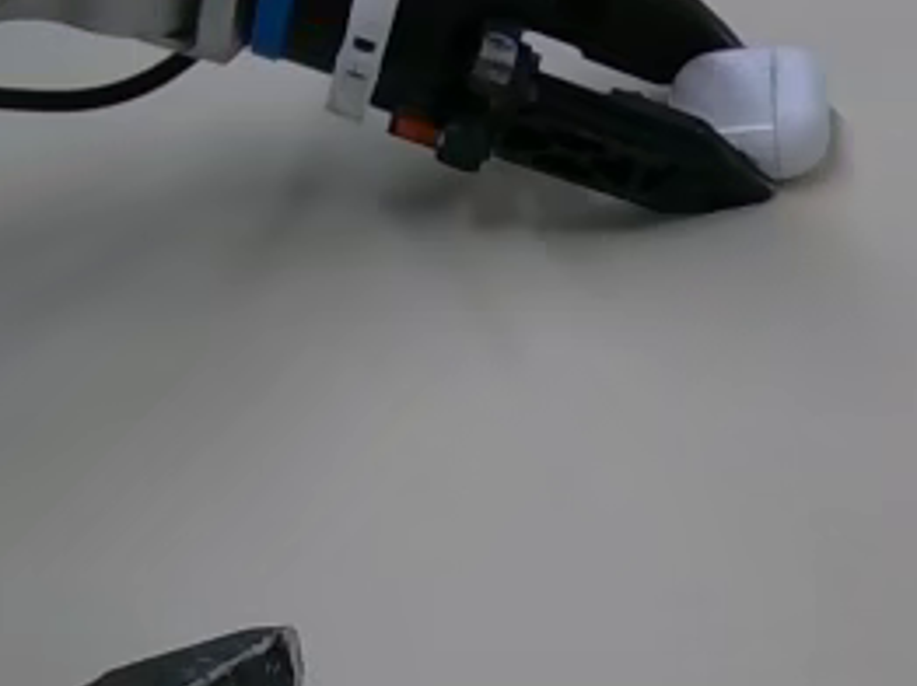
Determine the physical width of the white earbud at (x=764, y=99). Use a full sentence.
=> The white earbud at (x=764, y=99) measures 1.6 in across.
